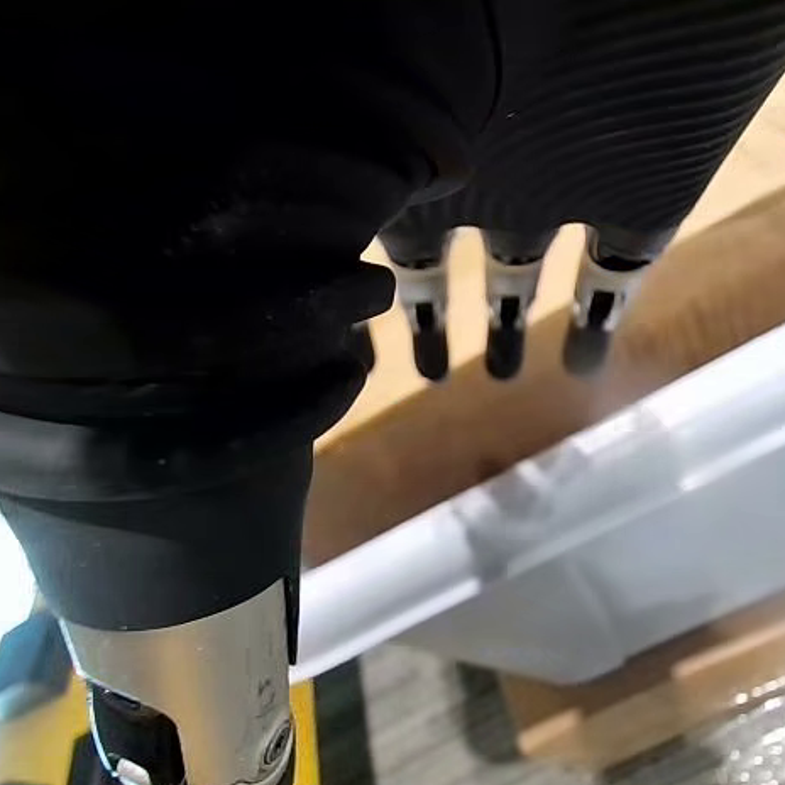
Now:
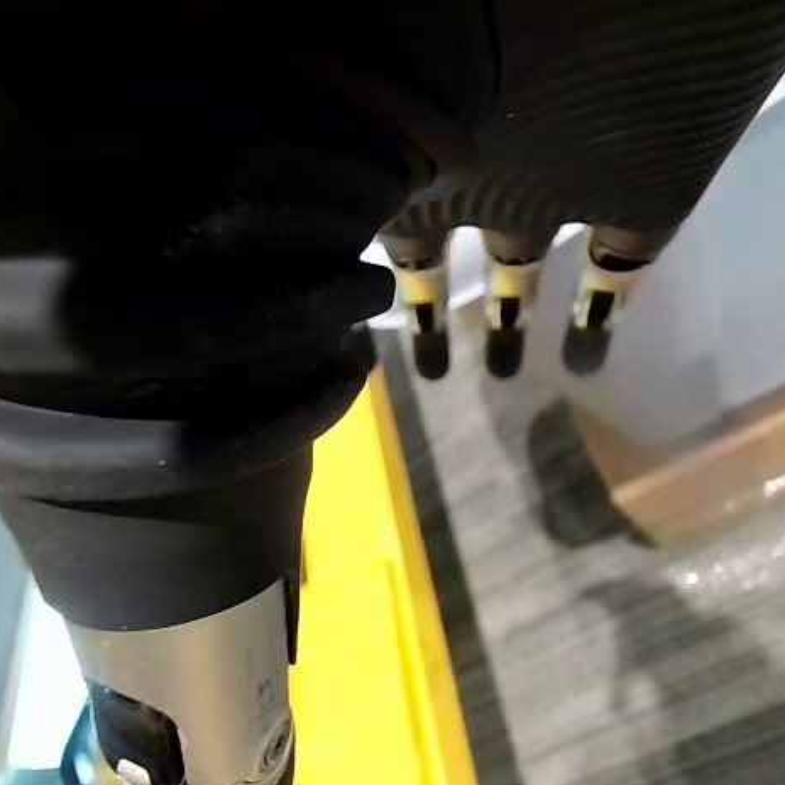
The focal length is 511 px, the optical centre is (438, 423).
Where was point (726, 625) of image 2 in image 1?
out of view
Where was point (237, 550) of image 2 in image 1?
on the gripper
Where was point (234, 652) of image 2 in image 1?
on the gripper
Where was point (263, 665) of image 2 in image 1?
on the gripper
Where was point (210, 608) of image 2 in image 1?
on the gripper
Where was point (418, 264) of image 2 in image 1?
on the gripper
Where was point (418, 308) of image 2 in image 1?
on the gripper
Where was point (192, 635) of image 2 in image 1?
on the gripper
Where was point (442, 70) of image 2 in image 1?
on the gripper
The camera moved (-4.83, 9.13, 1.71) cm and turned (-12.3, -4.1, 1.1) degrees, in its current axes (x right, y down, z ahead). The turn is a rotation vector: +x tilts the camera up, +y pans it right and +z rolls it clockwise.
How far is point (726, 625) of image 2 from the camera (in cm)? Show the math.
In image 1: out of view, so can't triangulate
Estimated depth ≈ 48.5 cm
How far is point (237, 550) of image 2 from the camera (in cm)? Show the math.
In image 1: it moves with the camera, so can't triangulate
Estimated depth ≈ 7.7 cm
